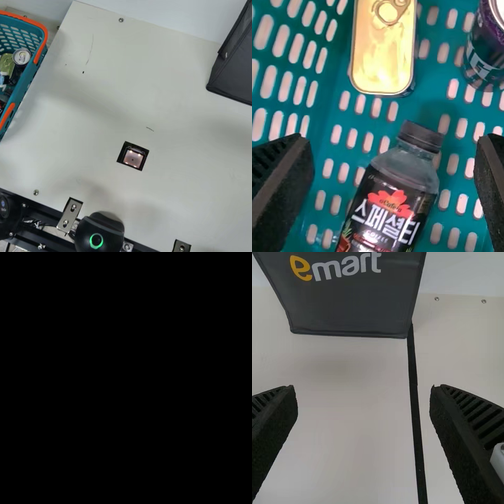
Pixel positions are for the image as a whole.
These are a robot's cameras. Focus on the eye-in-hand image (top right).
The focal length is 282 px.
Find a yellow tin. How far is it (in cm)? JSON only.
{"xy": [386, 39], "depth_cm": 24.8}
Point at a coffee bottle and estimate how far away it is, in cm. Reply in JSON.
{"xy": [384, 217], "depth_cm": 22.1}
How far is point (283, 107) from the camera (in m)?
0.24
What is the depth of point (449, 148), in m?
0.29
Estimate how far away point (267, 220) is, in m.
0.08
